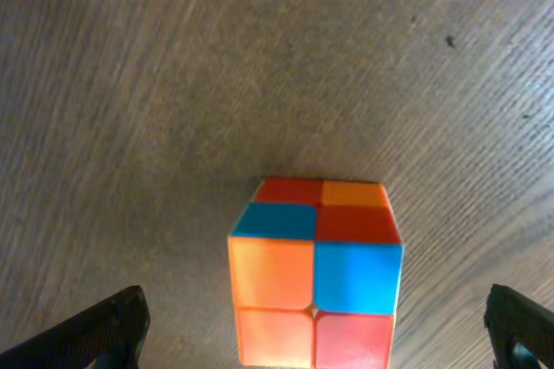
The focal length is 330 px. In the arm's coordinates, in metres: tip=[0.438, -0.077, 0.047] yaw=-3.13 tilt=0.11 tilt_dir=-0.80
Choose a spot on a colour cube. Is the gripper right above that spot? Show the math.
Colour cube: pixel (315, 245)
Spot straight below the gripper: (309, 295)
Offset right in the image ~ 0.001 m
Offset up in the image ~ 0.017 m
Image right, in the arm's axes = (cos(yaw), sin(yaw)) = (cos(-3.13), sin(-3.13)) = (-1.000, -0.012)
Image up, in the arm's axes = (-sin(yaw), cos(yaw)) = (0.012, -1.000)
Move = offset right * image right + offset up * image up = 0.001 * (-1.000, -0.012) + 0.017 * (0.012, -1.000) = (-0.001, -0.017) m
New position = tip + move = (0.438, -0.077) + (-0.001, -0.017) = (0.437, -0.094) m
Length of the move = sqrt((-0.001)**2 + (-0.017)**2) = 0.017 m
Lined up (within 0.02 m)? 0.017 < 0.02, so yes
